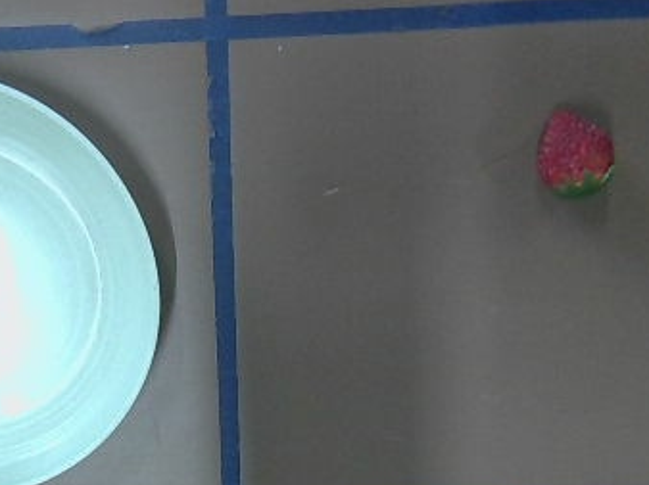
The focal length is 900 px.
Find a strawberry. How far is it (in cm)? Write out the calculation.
Location: (575, 148)
Edge pixels: (576, 114), (576, 196)
Size in pixels = 196 - 114 = 82 px
Actual size ≈ 3.7 cm
Depth = focal length · actual size / size in pixels = 900 · 3.7 / 82 = 40.6 cm
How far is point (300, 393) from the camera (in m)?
0.448
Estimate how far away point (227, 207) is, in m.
0.420
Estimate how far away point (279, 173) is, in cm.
41.4
